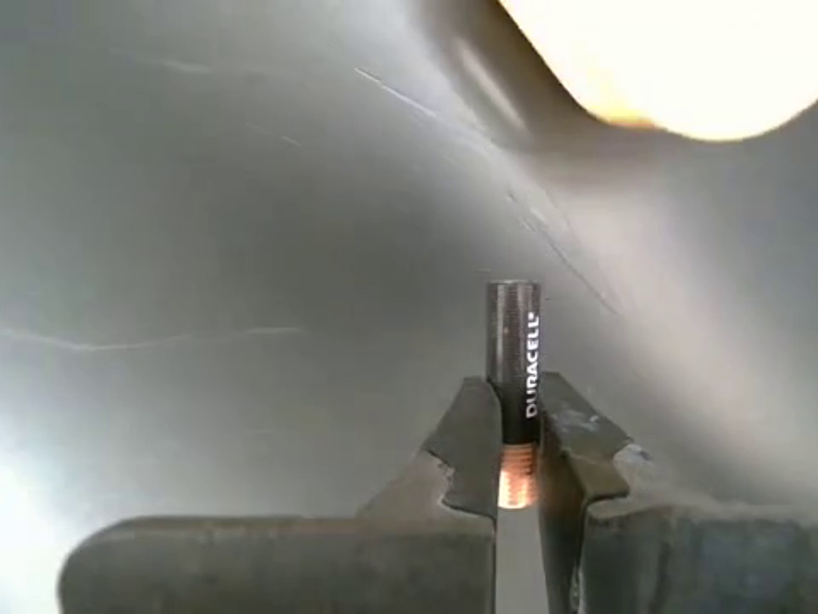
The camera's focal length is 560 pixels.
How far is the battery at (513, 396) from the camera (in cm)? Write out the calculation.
True size ≈ 3.8 cm
Opposite edges: (513, 280), (513, 509)
Size in pixels = 509 − 280 = 229 px
Depth = focal length × true size ÷ size in pixels = 560 × 3.8 ÷ 229 = 9.3 cm
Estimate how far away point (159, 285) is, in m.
0.191
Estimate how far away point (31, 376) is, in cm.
19.6
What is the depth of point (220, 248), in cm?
19.0
